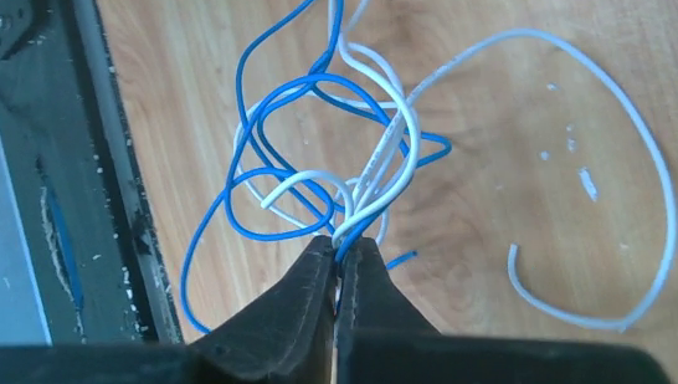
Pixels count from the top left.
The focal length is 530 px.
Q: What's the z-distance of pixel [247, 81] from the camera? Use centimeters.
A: 21.4
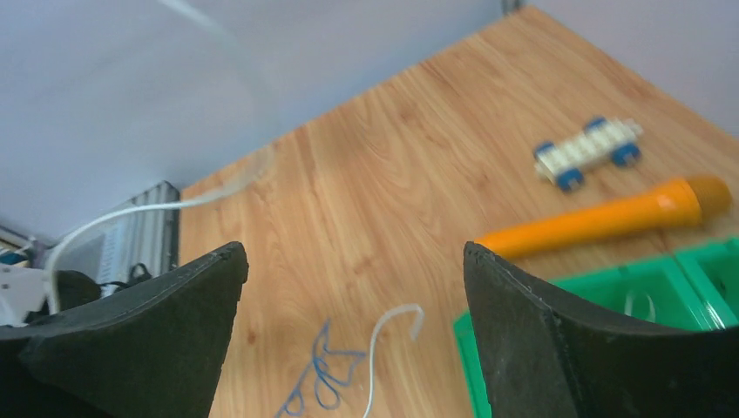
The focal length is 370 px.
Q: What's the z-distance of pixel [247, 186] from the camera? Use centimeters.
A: 63.7
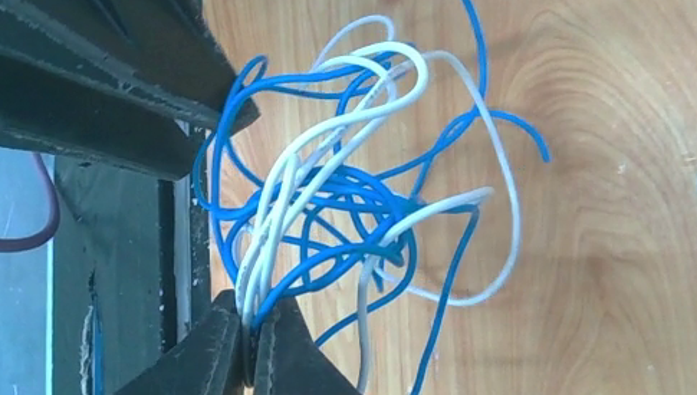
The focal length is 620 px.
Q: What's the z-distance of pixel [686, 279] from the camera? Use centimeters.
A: 16.5
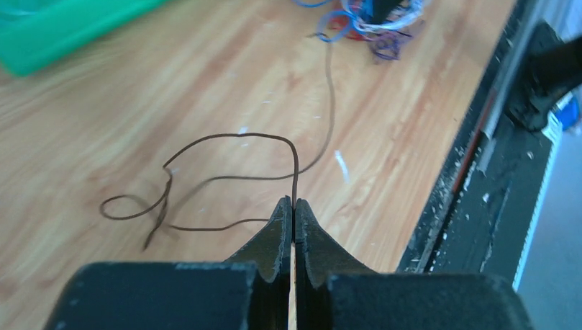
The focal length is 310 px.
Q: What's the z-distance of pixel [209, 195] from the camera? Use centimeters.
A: 26.9
